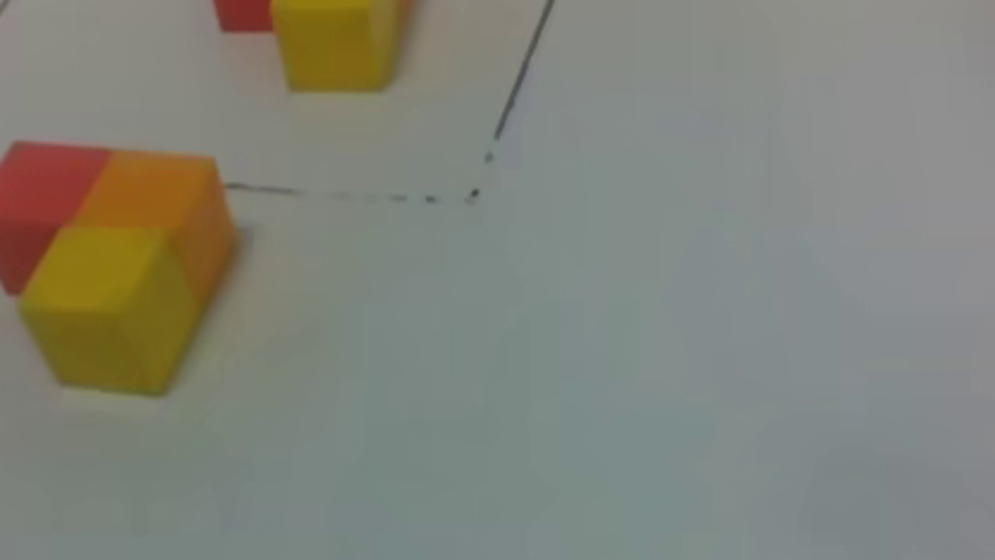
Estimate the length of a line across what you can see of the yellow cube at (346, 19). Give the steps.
True size: about 5.2 cm
Opposite edges: (273, 19), (398, 19)
Size in the image = 398 - 273 = 125 px
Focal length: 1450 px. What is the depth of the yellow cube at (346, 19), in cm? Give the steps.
Depth = focal length * true size / size in the image = 1450 * 5.2 / 125 = 60.3 cm
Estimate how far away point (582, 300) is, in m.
0.509
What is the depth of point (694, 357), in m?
0.486
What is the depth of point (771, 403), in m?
0.470
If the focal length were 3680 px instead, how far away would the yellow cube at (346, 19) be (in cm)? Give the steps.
Depth = focal length * true size / size in the image = 3680 * 5.2 / 125 = 153.1 cm
